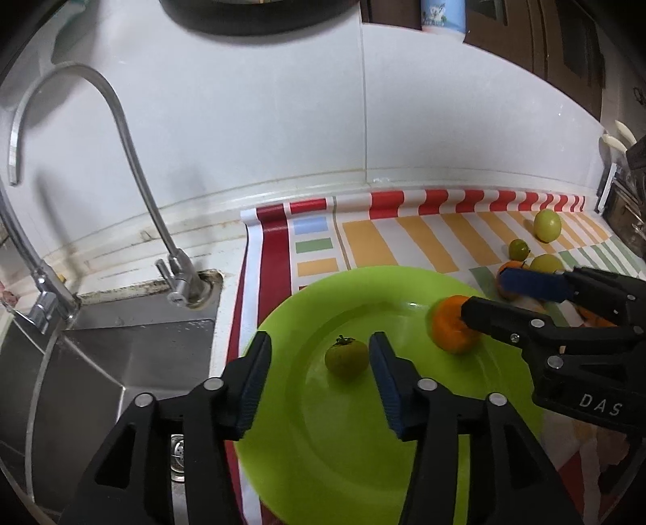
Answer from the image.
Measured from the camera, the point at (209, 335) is 0.22 metres away.
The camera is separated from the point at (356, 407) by 0.14 metres.
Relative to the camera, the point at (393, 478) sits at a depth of 0.11 metres.
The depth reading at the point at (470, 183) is 0.29 metres.
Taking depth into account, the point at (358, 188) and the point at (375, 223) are 0.05 metres apart.
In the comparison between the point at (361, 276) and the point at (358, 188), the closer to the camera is the point at (361, 276).
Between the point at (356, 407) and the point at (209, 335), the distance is 0.16 metres.
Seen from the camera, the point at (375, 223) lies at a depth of 0.30 metres.
